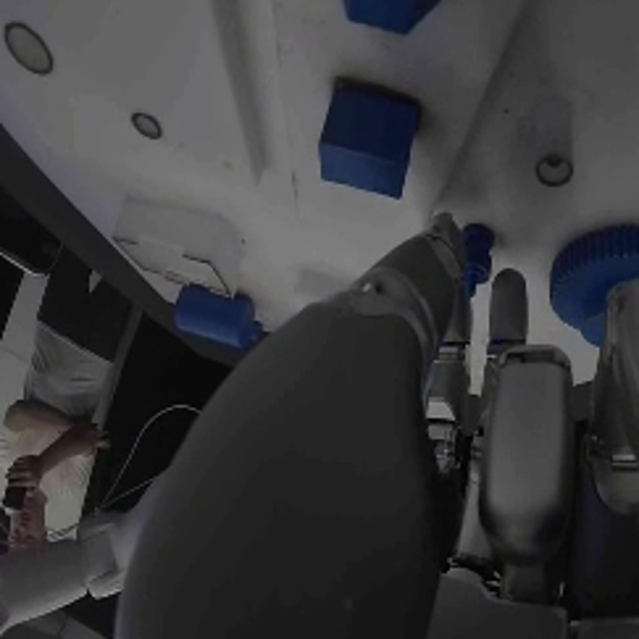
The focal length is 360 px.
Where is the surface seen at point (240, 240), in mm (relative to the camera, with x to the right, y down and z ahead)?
(-45, -36, 200)

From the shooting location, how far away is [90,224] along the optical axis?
0.28m

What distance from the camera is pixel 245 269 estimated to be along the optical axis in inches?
9.32

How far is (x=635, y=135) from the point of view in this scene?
65 millimetres

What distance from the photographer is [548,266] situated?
12.8cm

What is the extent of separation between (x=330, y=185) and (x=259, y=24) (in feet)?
0.16

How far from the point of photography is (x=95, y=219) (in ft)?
0.77

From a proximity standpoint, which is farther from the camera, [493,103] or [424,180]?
[424,180]

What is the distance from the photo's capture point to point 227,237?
0.621 ft

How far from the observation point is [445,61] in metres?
0.07

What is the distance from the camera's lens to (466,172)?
0.10m

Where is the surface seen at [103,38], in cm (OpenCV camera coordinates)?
(-6.5, -6.6, 8.6)

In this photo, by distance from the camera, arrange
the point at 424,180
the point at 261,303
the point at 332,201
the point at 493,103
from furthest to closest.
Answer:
the point at 261,303 > the point at 332,201 > the point at 424,180 > the point at 493,103

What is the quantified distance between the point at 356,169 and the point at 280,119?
43 millimetres

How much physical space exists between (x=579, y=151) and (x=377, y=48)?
6.0 cm

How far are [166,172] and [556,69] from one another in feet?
0.48

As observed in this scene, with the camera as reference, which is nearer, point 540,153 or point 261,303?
point 540,153

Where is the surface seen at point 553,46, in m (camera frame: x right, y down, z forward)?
(0.049, -0.051, 0.060)

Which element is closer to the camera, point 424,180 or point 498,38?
point 498,38

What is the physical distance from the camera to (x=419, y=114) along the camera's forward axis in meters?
0.08

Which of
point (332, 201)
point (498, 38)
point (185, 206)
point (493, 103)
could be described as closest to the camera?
point (498, 38)

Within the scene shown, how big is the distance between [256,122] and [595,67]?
9.9 cm
